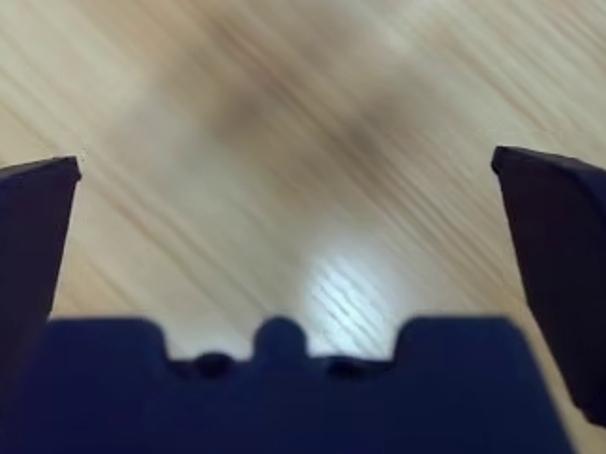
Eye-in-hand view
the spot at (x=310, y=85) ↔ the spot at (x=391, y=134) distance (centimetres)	4
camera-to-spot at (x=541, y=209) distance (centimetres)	11
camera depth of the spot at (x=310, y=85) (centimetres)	24
